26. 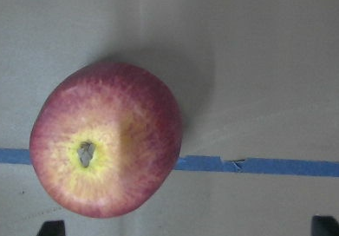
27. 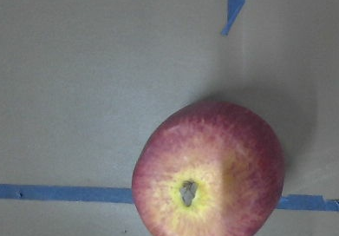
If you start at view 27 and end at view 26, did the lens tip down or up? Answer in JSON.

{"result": "down"}

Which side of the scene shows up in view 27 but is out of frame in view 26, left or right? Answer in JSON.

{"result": "left"}

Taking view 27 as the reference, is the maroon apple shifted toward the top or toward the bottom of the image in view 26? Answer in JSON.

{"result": "toward the top"}

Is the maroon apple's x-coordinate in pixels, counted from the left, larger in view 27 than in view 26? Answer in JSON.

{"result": "yes"}

